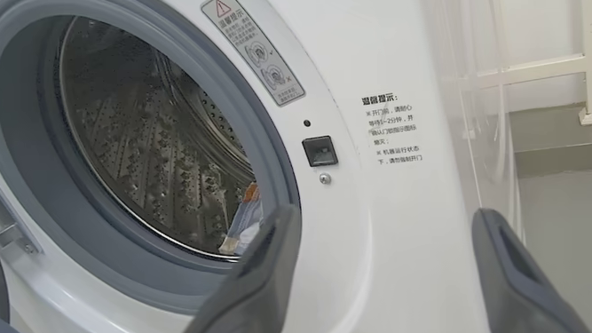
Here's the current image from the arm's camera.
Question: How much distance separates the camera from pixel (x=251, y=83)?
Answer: 11.4 inches

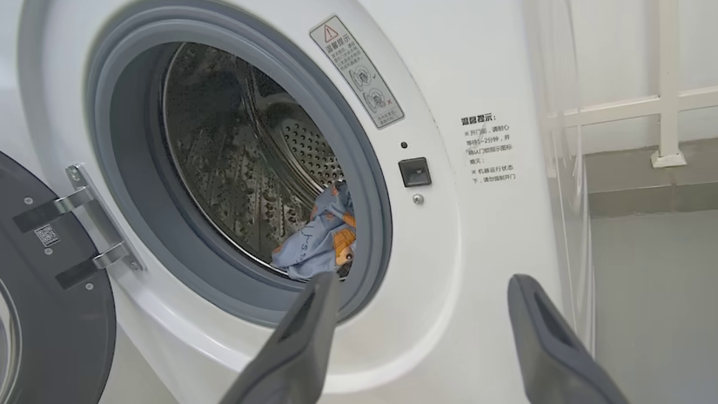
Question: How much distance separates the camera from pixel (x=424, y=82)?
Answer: 9.8 inches

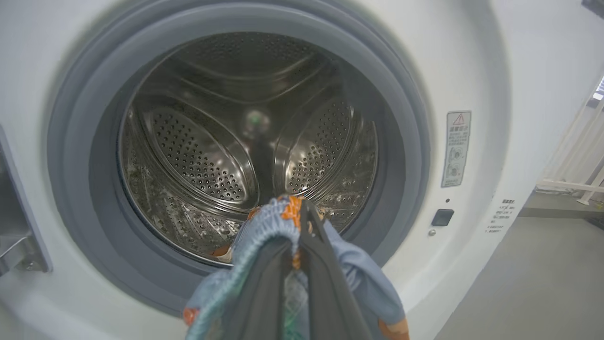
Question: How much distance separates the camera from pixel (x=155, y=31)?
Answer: 5.3 inches

